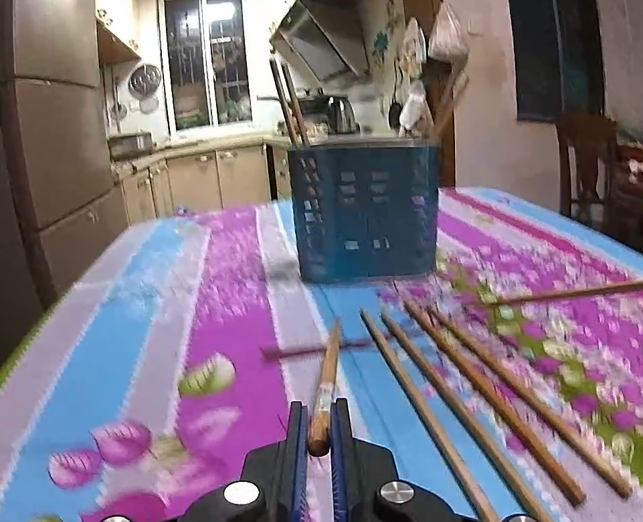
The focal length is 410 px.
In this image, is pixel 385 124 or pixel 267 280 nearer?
pixel 267 280

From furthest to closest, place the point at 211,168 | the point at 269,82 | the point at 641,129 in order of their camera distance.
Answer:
1. the point at 269,82
2. the point at 211,168
3. the point at 641,129

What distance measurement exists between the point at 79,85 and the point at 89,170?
0.263 meters

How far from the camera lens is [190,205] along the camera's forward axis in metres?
3.141

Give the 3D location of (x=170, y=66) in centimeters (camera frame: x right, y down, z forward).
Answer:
(-131.7, -176.7, 321.4)

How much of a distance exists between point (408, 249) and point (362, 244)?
4.7cm

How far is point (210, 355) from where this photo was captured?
12.26 inches

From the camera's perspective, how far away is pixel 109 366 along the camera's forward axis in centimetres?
30.2

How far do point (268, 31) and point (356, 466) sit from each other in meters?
3.711

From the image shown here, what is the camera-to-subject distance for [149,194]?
2.160 meters

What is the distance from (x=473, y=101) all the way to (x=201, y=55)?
2.664 meters

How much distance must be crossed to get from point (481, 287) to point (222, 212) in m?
0.540

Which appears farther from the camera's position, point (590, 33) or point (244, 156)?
point (244, 156)

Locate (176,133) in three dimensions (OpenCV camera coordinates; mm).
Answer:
(-1268, -1158, 3389)

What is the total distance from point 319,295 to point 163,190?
2.592 meters

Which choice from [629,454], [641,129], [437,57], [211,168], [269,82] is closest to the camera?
[629,454]

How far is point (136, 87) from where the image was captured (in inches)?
121.63

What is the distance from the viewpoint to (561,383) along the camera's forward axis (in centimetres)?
24.4

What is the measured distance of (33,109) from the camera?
2.347 ft

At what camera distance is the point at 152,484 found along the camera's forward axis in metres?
0.189

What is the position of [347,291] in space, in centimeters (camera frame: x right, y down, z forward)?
(2.6, 3.0, 40.6)

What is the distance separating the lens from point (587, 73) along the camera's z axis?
1.827 meters

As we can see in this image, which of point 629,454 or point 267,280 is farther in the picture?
point 267,280
